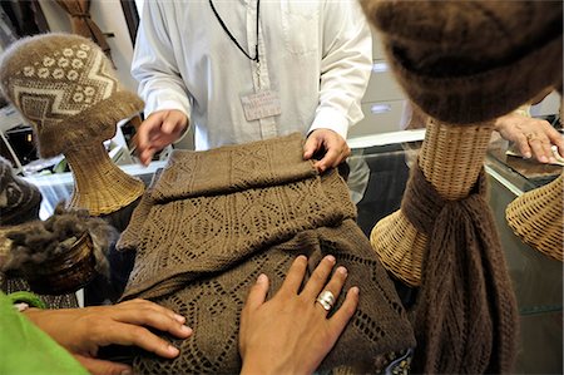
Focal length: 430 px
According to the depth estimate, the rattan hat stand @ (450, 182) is 56.4 centimeters from the camera.
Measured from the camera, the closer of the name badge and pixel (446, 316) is pixel (446, 316).
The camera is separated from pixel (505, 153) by 88.8 centimeters.
